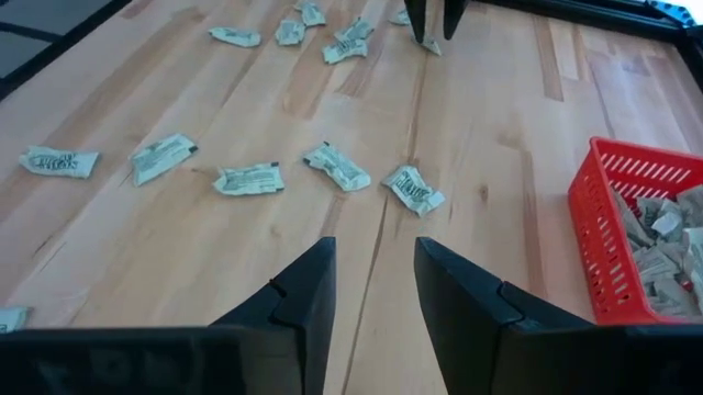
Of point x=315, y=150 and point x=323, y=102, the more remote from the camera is point x=323, y=102.
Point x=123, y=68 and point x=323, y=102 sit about 8.3 inches from each other.
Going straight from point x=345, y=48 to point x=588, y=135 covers 11.2 inches.
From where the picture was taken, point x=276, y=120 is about 13.5 inches away.
